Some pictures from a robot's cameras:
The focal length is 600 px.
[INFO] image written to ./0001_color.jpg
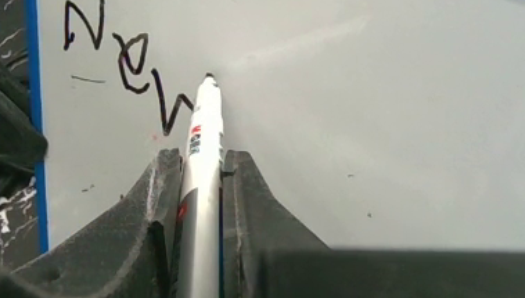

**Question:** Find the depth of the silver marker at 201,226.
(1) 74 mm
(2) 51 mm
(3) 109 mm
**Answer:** 3

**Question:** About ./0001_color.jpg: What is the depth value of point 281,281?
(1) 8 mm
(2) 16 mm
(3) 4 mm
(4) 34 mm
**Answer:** 4

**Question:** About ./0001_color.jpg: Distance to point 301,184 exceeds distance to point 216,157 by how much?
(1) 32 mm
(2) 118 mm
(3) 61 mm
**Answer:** 3

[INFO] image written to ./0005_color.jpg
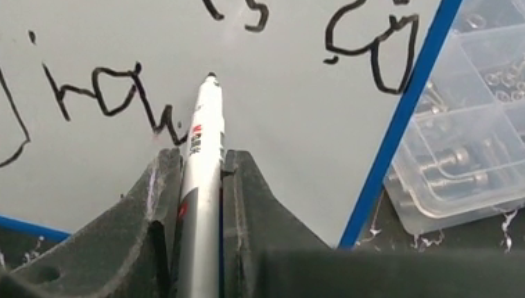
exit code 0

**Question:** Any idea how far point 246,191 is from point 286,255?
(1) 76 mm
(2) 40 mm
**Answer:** 1

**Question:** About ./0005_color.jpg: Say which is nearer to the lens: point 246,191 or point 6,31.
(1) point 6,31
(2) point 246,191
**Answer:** 2

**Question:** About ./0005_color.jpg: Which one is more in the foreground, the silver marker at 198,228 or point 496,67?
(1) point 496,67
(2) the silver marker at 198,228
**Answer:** 2

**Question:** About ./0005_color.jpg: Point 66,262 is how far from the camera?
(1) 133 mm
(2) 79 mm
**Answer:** 2

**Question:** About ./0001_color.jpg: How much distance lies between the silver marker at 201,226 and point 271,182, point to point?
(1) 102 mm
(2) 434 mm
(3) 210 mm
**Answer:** 1

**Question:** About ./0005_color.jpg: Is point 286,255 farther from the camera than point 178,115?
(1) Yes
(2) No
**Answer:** 2

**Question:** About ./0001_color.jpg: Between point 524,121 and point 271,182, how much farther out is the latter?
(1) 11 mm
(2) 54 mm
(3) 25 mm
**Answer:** 2

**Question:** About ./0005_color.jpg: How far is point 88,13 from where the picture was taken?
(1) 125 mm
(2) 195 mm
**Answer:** 2

